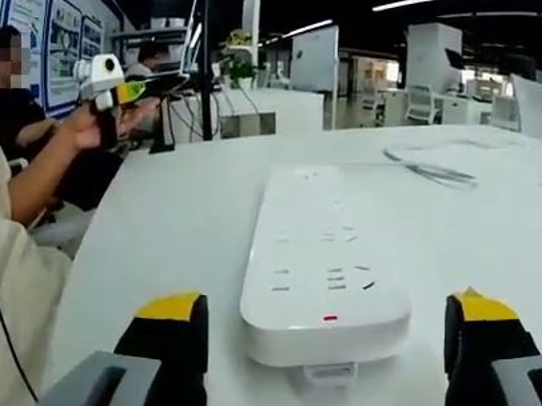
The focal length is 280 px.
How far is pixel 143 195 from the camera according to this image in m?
0.308

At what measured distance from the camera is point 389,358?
0.376 feet

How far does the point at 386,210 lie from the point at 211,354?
8.45 inches

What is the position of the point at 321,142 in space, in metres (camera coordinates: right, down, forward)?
(0.097, -0.120, 0.541)

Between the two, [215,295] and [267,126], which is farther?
[267,126]

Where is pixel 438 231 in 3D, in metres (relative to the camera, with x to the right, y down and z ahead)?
(0.147, 0.029, 0.219)

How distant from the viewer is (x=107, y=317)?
0.141m

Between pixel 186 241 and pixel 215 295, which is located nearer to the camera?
pixel 215 295

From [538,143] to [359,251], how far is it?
2.957 feet

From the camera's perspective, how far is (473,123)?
276.0cm

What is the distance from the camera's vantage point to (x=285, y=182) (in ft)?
0.814

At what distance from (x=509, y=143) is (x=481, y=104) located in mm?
3136

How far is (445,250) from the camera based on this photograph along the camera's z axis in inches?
7.57

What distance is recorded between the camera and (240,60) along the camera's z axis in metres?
3.052

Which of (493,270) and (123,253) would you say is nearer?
(493,270)

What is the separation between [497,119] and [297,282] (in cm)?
368.0

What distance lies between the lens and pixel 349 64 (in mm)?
4797

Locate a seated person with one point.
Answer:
[14,134]

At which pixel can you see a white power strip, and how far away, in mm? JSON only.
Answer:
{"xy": [321, 274], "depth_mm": 123}
